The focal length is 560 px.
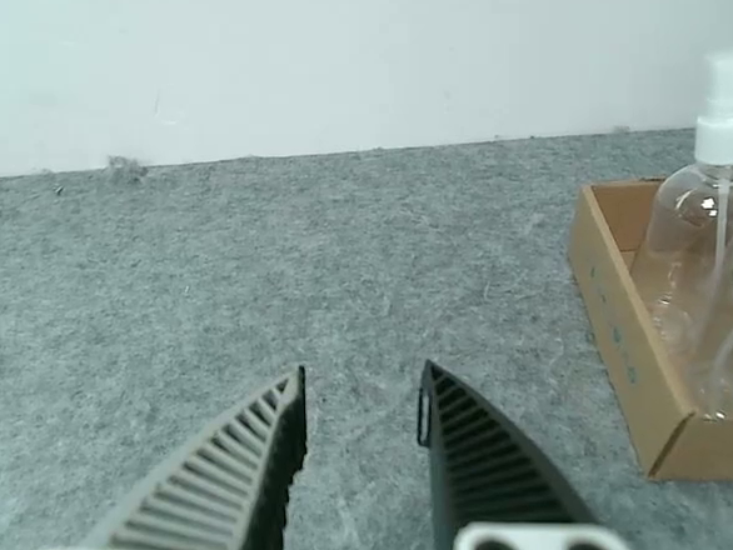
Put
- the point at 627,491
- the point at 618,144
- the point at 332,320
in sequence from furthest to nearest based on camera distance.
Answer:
the point at 618,144
the point at 332,320
the point at 627,491

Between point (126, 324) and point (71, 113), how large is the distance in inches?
9.51

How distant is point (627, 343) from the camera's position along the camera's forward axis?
0.863 feet

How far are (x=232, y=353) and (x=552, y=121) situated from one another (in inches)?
13.19

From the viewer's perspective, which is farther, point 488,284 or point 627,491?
point 488,284

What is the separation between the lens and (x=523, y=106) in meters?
0.472

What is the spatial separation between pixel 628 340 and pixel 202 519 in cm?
23.0

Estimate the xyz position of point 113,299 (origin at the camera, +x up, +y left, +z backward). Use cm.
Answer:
(-1.5, 15.7, -35.1)

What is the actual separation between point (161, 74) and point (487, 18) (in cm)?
25.5

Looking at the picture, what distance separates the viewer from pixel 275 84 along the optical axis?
18.04 inches

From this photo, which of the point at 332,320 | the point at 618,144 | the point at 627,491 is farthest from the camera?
the point at 618,144

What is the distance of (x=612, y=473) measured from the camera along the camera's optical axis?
246mm

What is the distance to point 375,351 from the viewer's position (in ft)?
1.003

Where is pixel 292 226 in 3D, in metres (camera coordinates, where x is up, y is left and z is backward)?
(0.033, 0.051, -0.387)

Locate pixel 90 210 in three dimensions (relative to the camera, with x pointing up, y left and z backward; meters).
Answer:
(0.047, 0.204, -0.420)

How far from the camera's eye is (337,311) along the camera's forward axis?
0.328 meters

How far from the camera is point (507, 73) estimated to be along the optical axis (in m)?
0.452

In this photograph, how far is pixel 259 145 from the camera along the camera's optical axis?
0.496 m

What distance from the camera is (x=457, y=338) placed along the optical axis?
1.009ft

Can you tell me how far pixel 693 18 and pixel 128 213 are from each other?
0.440 m

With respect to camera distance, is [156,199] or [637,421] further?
[156,199]

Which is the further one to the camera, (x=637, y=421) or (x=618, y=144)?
(x=618, y=144)

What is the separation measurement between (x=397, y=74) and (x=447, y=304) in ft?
0.714
